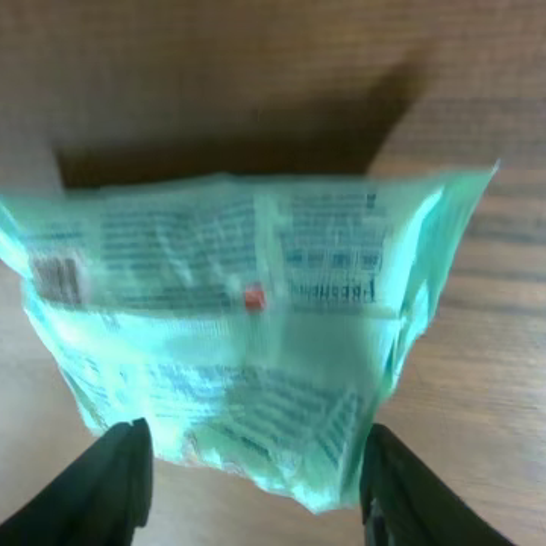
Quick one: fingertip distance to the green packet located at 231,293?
Looks like 0.032 meters.
